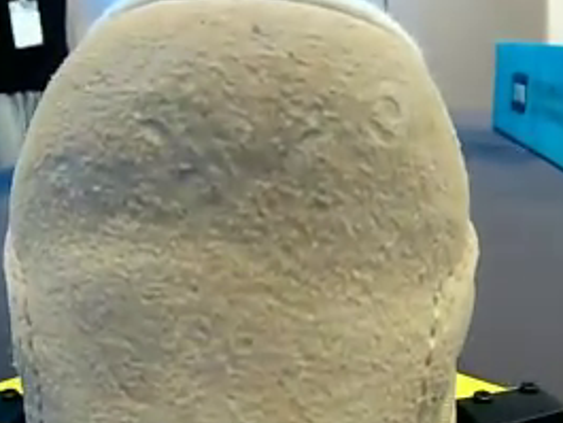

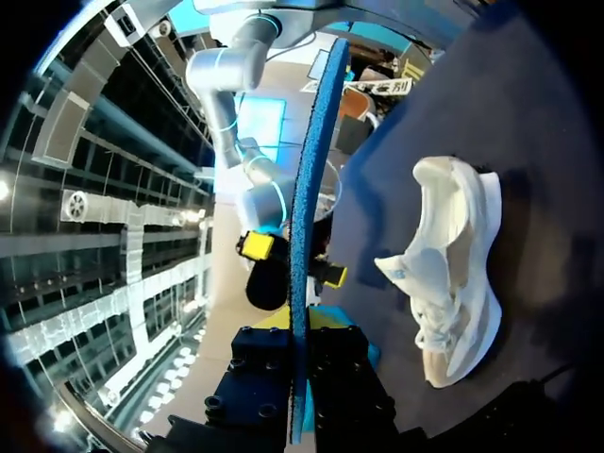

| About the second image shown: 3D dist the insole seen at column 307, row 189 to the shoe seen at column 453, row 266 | 15.6 centimeters. |
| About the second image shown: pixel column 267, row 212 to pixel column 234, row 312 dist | 251.3 centimeters. |
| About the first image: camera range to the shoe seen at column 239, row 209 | 5.2 centimeters. |
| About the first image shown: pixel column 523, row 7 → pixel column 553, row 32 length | 15.0 centimeters. |
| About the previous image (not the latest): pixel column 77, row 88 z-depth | 5.2 centimeters. |
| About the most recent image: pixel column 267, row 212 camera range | 43.4 centimeters. |
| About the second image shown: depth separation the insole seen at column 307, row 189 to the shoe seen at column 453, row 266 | 6.5 centimeters. |
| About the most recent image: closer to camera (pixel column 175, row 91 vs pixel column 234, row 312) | Pixel column 234, row 312. |
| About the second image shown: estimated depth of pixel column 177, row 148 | 438.4 centimeters. |
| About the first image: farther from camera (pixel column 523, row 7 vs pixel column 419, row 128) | Pixel column 523, row 7. |
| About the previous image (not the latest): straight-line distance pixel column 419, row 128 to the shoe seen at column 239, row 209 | 2.5 centimeters. |
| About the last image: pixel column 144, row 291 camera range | 344.2 centimeters. |
